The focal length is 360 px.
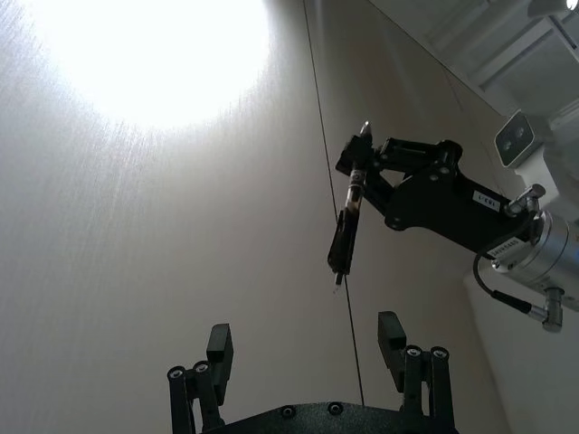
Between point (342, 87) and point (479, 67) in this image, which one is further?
point (479, 67)

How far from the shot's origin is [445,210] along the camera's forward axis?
272 mm

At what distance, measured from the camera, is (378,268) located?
29.12 inches

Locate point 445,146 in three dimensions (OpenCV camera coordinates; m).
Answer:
(0.111, -0.047, 0.255)

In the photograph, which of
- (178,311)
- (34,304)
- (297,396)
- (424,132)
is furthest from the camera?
(424,132)

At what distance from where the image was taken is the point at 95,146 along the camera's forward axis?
1.595ft

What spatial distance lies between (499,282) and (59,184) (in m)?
0.92

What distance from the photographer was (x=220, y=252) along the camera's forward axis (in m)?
0.52

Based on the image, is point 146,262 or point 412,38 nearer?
point 146,262

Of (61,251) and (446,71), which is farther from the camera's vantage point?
(446,71)

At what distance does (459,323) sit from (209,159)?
0.67 m

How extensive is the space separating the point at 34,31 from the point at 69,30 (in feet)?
0.17

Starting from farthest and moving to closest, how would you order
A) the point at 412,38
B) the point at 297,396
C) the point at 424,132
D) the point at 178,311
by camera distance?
the point at 412,38, the point at 424,132, the point at 297,396, the point at 178,311

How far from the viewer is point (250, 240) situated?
1.877 ft

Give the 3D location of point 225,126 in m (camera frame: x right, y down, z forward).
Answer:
(-0.124, -0.162, 0.675)

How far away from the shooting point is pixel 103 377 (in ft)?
1.18

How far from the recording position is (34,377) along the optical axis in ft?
1.07

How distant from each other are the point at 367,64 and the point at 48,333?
132.3cm

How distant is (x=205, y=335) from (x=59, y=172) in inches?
10.72

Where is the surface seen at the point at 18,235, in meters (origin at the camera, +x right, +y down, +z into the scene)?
(-0.290, 0.025, 0.376)

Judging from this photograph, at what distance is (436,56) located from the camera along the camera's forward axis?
194.5 centimetres

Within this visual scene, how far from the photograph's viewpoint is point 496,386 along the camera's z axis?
0.78 m

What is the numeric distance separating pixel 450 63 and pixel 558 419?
1803 millimetres
